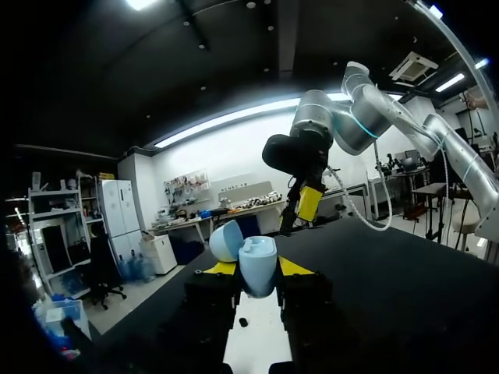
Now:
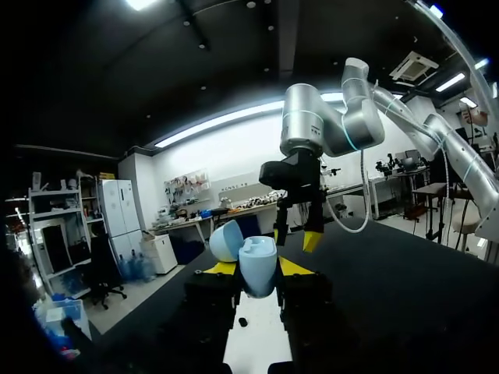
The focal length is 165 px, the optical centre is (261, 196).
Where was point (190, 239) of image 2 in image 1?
[190, 239]
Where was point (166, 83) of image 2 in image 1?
[166, 83]
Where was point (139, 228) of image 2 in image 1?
[139, 228]
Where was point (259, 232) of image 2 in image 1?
[259, 232]
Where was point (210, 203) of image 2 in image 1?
[209, 204]
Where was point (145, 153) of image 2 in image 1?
[144, 153]
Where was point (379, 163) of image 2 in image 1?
[378, 163]
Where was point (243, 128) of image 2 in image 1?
[243, 129]
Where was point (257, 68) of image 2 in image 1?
[257, 69]
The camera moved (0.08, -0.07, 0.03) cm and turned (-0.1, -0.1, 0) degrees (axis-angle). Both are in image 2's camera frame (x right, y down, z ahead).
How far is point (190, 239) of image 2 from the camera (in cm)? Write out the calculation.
In image 1: (190, 239)
Lens distortion: too large to triangulate
Depth by eye ≈ 304.6 cm
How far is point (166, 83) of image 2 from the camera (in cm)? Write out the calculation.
In image 1: (166, 83)
Lens distortion: too large to triangulate
Depth by eye ≈ 213.6 cm
